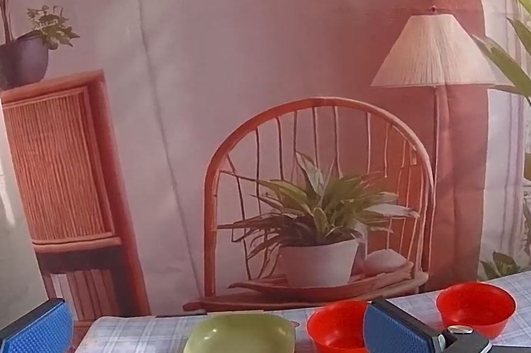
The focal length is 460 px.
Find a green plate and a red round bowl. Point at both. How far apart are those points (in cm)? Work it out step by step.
Green plate: pixel (236, 350), depth ≈ 63.3 cm
Red round bowl: pixel (481, 306), depth ≈ 58.6 cm
Gap in the image plane ≈ 37.0 cm
Depth gap = 63.3 - 58.6 = 4.7 cm
Distance = sqrt(gap in the image plane^2 + depth gap^2) = sqrt(37.0^2 + 4.7^2) = 37.3 cm
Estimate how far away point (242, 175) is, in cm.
77.6
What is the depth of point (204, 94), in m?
0.740
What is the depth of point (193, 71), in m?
0.729
